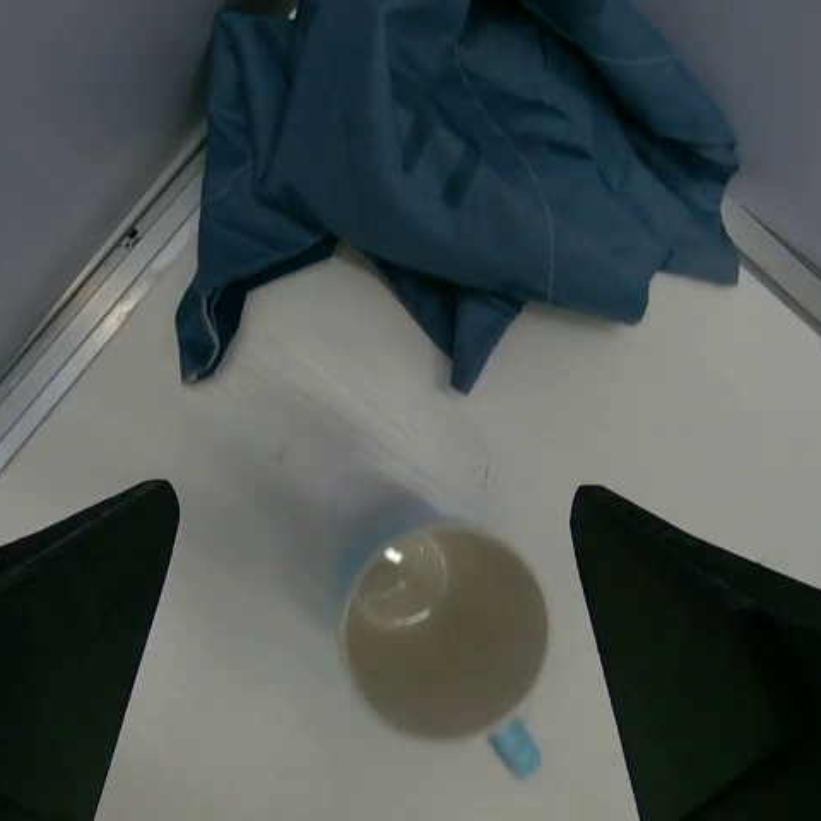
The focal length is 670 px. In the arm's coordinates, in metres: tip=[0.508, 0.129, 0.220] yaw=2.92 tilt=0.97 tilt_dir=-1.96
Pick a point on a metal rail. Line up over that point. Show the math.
Metal rail: at (47, 377)
Spot straight below the gripper: (299, 478)
Offset right in the picture ≈ -0.122 m
Offset up in the picture ≈ 0.049 m
Picture right, in the arm's axes = (cos(yaw), sin(yaw)) = (cos(2.92), sin(2.92)) = (-0.976, 0.220)
Picture up, in the arm's axes = (-sin(yaw), cos(yaw)) = (-0.220, -0.976)
Move = offset right · picture right + offset up · picture up = -0.122 · (-0.976, 0.220) + 0.049 · (-0.220, -0.976) = (0.108, -0.075) m
New position = tip + move = (0.508, 0.129) + (0.108, -0.075) = (0.616, 0.054) m
Distance to move = √(0.108² + (-0.075)²) = 0.131 m
Lined up before moving (within 0.02 m)? 0.131 ≥ 0.02, so no
